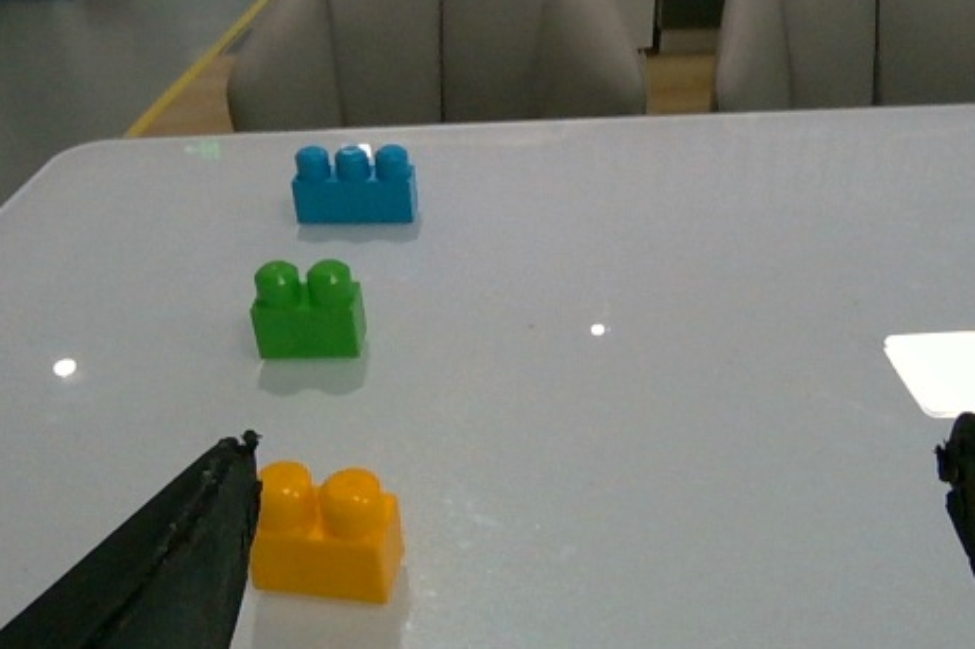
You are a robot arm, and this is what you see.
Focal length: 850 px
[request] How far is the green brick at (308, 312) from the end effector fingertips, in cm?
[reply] 44.2 cm
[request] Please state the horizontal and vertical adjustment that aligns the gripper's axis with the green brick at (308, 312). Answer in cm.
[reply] 12.8 cm to the left; 22.8 cm down
